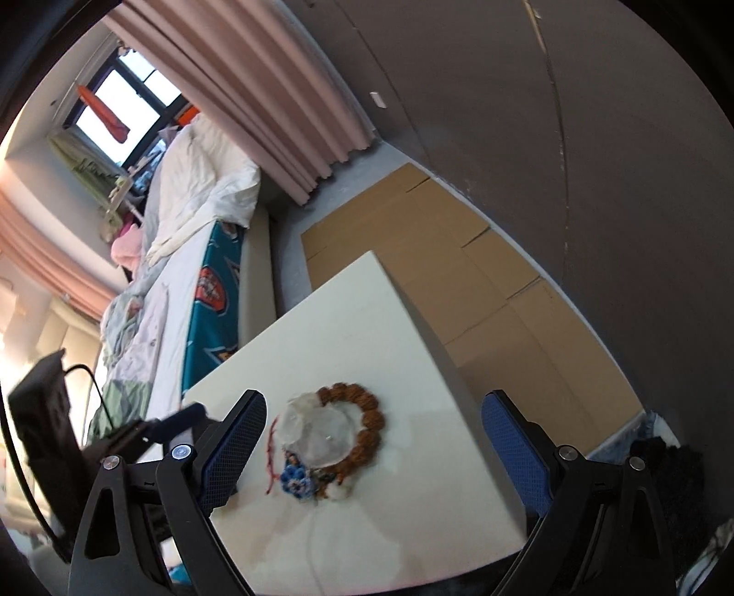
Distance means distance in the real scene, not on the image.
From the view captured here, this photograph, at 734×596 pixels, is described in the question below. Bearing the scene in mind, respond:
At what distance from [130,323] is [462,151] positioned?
4.652 feet

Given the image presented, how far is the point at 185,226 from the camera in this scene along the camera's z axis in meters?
1.039

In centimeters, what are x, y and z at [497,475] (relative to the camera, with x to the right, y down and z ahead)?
(10.0, 12.6, 18.0)

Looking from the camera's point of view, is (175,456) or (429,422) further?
(429,422)

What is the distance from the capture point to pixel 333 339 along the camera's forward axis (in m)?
0.328

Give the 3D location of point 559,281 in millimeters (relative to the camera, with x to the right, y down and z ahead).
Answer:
(497, -89, 619)

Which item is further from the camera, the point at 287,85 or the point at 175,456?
the point at 287,85

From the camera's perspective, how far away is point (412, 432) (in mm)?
229

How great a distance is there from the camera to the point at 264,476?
0.922 ft

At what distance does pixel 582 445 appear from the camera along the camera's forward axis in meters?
0.437

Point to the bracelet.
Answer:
(371, 415)

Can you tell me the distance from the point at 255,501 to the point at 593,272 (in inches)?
27.30

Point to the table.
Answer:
(348, 320)

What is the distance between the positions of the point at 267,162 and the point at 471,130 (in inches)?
41.52

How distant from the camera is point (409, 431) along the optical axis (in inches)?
9.06

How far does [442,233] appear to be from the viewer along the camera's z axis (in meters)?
0.934

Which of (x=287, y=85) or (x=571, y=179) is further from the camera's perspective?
(x=287, y=85)

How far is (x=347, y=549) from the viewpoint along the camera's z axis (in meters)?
0.195

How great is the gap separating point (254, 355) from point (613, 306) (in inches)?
26.36
